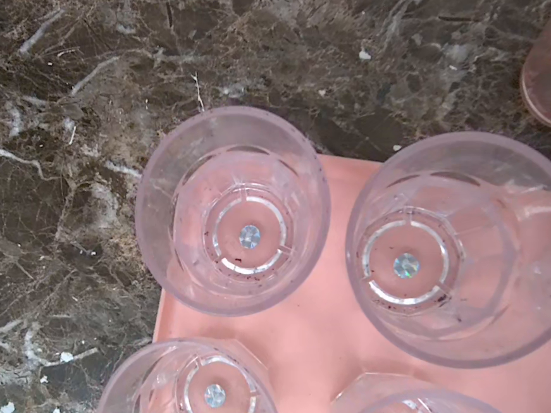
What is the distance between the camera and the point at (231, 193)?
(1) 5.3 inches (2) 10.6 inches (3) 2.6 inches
(2) 10.6 inches
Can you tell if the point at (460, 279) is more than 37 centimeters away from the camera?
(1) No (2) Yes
(1) No
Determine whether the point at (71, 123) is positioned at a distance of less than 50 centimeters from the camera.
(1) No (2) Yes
(2) Yes
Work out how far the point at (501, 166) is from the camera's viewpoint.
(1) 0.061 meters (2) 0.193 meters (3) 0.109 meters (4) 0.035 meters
(2) 0.193 meters
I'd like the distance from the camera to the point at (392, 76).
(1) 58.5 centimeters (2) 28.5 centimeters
(2) 28.5 centimeters
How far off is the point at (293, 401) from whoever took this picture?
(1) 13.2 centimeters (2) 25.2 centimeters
(2) 25.2 centimeters
